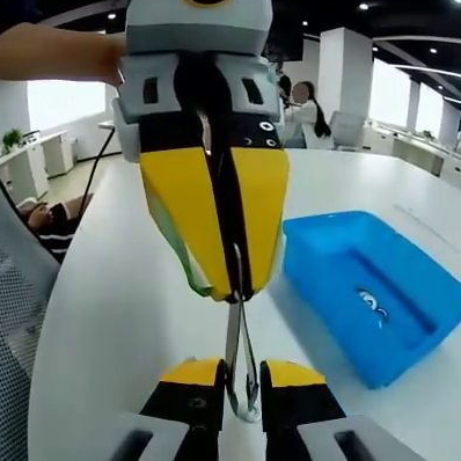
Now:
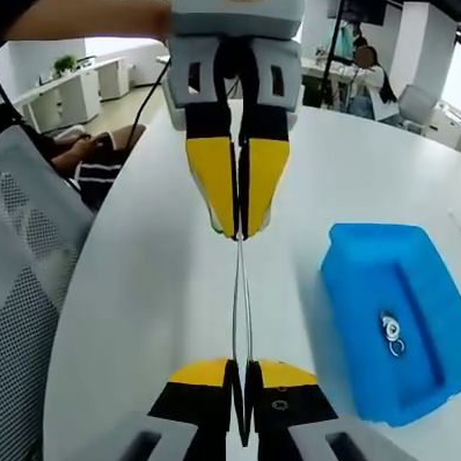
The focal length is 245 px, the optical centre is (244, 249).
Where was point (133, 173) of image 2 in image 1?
[92, 224]
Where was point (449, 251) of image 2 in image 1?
[404, 233]
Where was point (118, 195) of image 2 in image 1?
[81, 244]
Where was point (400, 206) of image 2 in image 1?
[345, 209]
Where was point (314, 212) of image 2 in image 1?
hidden
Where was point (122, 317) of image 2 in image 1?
[99, 347]
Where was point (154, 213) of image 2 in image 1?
[117, 253]
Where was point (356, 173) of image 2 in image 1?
[298, 192]
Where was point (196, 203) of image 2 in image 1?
[155, 239]
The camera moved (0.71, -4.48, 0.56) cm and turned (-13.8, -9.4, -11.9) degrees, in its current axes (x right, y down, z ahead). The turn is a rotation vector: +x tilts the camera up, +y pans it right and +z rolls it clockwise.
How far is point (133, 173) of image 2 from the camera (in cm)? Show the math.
Same point in image 1: (92, 224)
Lens distortion: too large to triangulate
Depth ≈ 32.0 cm
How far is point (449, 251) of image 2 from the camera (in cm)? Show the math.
Same point in image 1: (404, 233)
Lens distortion: too large to triangulate
Depth ≈ 27.3 cm
